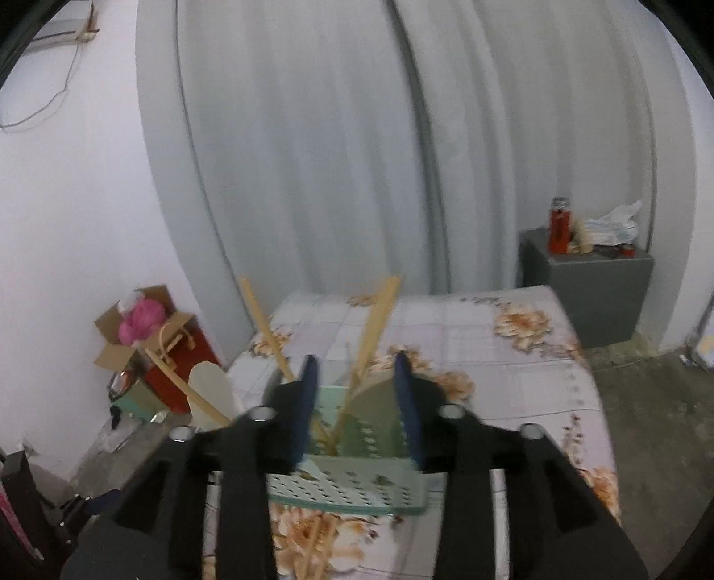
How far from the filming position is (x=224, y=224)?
116.6cm

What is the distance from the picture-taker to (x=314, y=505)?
8.90 inches

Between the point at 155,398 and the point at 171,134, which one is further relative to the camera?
the point at 155,398

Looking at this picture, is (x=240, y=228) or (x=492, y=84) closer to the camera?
(x=492, y=84)

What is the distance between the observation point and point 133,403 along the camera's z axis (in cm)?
85.4

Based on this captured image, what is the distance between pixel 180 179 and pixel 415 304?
1.102 metres

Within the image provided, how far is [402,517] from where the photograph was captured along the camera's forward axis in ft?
0.686

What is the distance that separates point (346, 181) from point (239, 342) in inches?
37.93

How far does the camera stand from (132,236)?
0.982m

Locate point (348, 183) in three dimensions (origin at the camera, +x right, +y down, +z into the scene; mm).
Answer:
(-20, -407, 948)

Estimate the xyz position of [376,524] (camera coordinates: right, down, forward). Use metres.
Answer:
(0.023, 0.236, 0.207)

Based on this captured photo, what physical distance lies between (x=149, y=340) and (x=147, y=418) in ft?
1.301

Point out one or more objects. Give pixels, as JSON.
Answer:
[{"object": "chopstick", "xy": [375, 330]}]

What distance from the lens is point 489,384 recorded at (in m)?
0.340

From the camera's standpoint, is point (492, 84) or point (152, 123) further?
point (152, 123)

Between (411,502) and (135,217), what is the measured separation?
4.551ft

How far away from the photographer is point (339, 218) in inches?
40.41

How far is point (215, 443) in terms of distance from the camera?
0.067m
